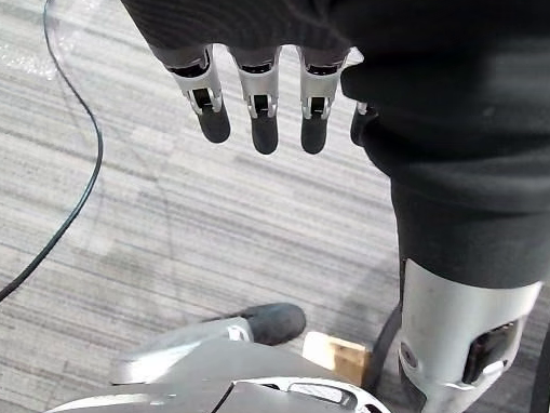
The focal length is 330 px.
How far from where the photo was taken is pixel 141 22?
0.09 m

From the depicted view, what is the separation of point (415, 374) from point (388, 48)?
0.08m

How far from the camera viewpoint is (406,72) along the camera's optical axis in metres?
0.05

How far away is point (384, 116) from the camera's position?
0.201ft

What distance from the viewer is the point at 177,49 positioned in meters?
0.10

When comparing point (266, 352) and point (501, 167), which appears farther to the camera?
point (266, 352)

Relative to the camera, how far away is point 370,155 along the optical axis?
0.227 ft

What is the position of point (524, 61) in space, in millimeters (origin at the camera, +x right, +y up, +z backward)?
(34, 19, -43)

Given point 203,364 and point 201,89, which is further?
point 203,364

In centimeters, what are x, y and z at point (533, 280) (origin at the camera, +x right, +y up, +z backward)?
(5.1, -1.5, -6.0)

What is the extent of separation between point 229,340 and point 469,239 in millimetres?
254

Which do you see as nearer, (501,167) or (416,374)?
(501,167)

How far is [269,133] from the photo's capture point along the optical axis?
196mm

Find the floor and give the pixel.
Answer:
(67, 242)

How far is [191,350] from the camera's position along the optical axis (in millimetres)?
238

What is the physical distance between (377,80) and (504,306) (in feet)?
0.17

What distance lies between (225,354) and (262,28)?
0.22 metres

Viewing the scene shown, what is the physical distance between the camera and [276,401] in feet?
0.33
